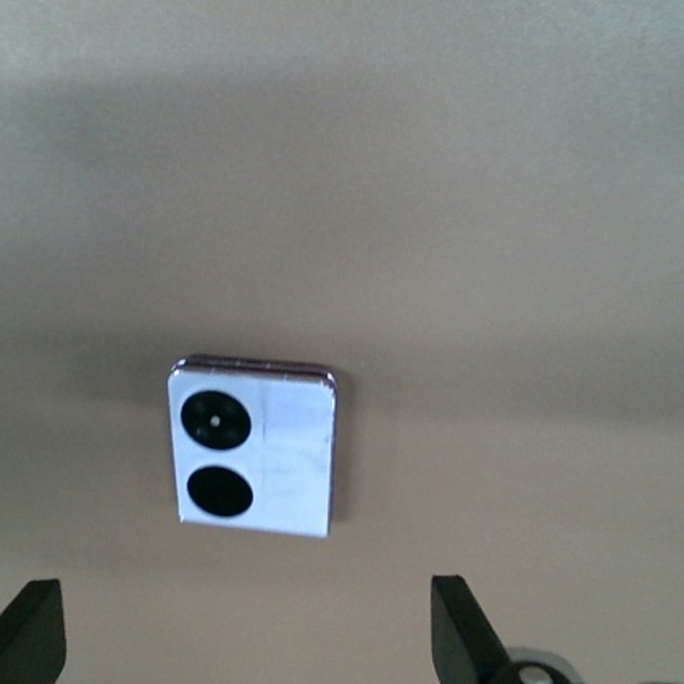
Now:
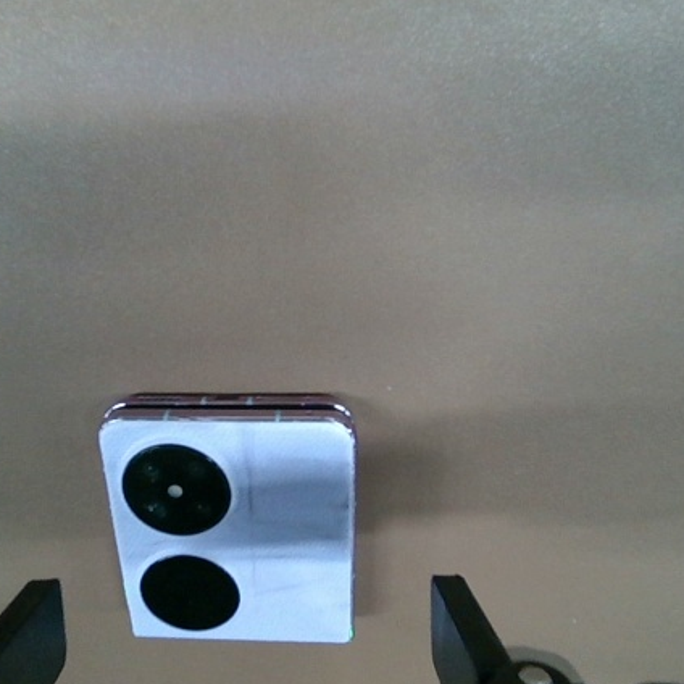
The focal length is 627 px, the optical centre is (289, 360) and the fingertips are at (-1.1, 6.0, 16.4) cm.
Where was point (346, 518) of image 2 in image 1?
[326, 449]
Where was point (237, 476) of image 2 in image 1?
[256, 415]
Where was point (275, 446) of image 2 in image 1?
[282, 396]
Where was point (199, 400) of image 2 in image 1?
[235, 362]
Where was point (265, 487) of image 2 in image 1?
[274, 424]
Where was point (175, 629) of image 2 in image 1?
[207, 516]
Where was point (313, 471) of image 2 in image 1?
[307, 416]
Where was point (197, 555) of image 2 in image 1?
[227, 466]
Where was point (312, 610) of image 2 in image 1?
[301, 510]
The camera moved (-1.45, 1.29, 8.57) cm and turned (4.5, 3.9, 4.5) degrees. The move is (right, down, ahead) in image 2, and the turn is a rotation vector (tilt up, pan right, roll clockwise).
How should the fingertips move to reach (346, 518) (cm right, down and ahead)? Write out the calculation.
In image 1: (326, 449)
Lens distortion: small
Corrected for the turn = (326, 449) rotated by (-4.5, -3.9, -4.5) degrees = (292, 498)
Parallax in x = 292 − 346 = -54 px
Pixels from centre = 292 − 289 = 3 px
Depth = (focal length × move right − pixels from centre × move ahead) ÷ parallax = (627 × (-1.45) − 3 × 8.57) ÷ (-54) = (-909.15 − 25.71) ÷ (-54) = -934.86 ÷ (-54) = 17.3 cm
Right of the camera = (x − centre x) × depth ÷ focal length = (346 − 289) × 17.3 ÷ 627 = 1.6 cm
Down from the camera = (y − centre y) × depth ÷ focal length = (518 − 360) × 17.3 ÷ 627 = 4.4 cm
Offset = (right, down, depth) − fingertips = (1.6, 4.4, 17.3) − (-1.1, 6.0, 16.4) = (2.7, -1.6, 0.9) cm
Between the fingers? maybe
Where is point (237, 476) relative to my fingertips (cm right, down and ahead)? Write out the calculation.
In image 1: (256, 415)
Lens distortion: small
Corrected for the turn = (256, 415) rotated by (-4.5, -3.9, -4.5) degrees = (219, 470)
Parallax in x = 219 − 237 = -18 px
Pixels from centre = 219 − 289 = -70 px
Depth = (focal length × move right − pixels from centre × move ahead) ÷ parallax = (627 × (-1.45) − (-70) × 8.57) ÷ (-18) = (-909.15 − (-599.9)) ÷ (-18) = -309.25 ÷ (-18) = 17.2 cm
Right of the camera = (x − centre x) × depth ÷ focal length = (237 − 289) × 17.2 ÷ 627 = -1.4 cm
Down from the camera = (y − centre y) × depth ÷ focal length = (476 − 360) × 17.2 ÷ 627 = 3.2 cm
Offset = (right, down, depth) − fingertips = (-1.4, 3.2, 17.2) − (-1.1, 6.0, 16.4) = (-0.3, -2.8, 0.8) cm
Between the fingers? no
